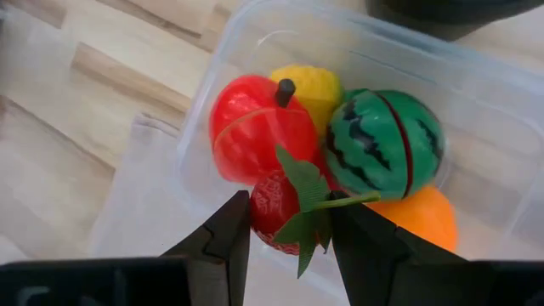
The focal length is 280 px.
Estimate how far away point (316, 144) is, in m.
0.15
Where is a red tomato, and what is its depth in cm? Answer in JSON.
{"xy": [253, 124], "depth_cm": 12.7}
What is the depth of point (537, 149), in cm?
18.0
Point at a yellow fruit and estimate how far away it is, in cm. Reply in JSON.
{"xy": [320, 89], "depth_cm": 17.4}
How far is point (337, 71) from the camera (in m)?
0.21
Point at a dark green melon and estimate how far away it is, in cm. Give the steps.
Pixel: (384, 131)
Edges: (327, 133), (442, 154)
Size in pixels = √((442 - 327)² + (154 - 133)²) = 117 px
Real size ≈ 5.6 cm
Distance from the camera = focal length · real size / size in pixels = 280 · 5.6 / 117 = 13.4 cm
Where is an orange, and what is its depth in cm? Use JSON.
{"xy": [422, 212], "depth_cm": 15.0}
